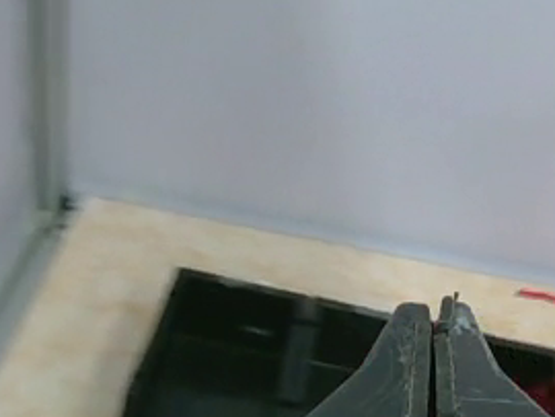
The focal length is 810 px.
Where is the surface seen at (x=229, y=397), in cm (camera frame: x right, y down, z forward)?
(-4.0, 16.6, 72.1)

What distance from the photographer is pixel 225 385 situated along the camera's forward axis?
73.3 centimetres

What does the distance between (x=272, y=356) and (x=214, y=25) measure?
31.7cm

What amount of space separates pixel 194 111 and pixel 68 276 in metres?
0.202

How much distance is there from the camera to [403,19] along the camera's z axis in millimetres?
753

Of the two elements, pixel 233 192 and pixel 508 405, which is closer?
pixel 508 405

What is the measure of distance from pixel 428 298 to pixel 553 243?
16.6cm

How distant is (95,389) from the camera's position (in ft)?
2.369

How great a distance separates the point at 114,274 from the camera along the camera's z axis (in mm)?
831

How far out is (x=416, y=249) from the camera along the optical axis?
3.016ft

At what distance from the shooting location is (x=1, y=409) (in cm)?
69.5

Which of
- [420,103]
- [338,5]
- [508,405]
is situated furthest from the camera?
[420,103]

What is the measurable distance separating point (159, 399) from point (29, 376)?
11.1cm

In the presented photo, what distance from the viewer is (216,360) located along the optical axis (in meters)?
0.753

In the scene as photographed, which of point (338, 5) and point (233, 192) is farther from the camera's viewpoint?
point (233, 192)

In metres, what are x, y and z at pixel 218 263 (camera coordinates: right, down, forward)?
(-0.058, 0.058, 0.862)

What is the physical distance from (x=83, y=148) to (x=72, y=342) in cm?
22.9

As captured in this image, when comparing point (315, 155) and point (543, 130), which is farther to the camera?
point (315, 155)

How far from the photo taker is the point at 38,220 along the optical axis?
90.5 centimetres

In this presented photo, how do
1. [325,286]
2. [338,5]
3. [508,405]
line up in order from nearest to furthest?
[508,405] → [338,5] → [325,286]

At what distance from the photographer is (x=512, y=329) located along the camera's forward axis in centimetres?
84.5

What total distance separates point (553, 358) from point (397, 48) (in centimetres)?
33.1

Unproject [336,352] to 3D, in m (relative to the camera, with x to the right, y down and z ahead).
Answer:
(0.055, 0.134, 0.752)
